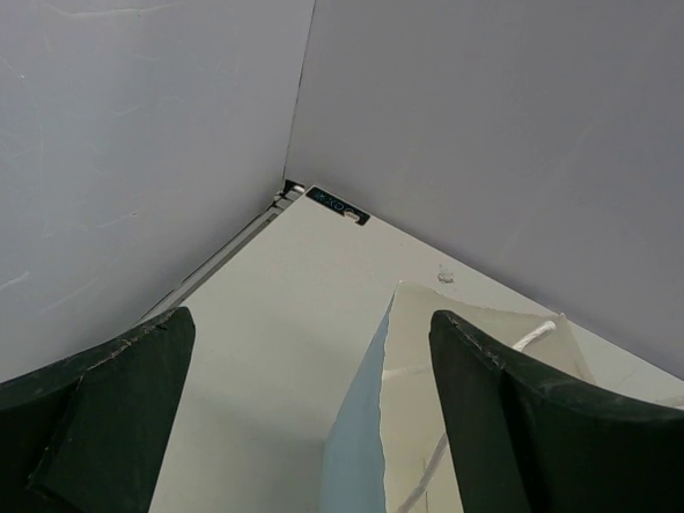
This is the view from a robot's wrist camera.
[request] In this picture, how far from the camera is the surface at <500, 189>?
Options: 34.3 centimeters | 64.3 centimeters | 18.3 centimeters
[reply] 64.3 centimeters
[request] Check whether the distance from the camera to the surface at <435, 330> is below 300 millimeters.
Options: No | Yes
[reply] Yes
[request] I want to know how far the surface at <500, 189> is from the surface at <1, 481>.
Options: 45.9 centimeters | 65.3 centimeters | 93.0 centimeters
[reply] 65.3 centimeters
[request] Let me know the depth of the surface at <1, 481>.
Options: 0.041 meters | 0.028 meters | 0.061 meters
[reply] 0.061 meters
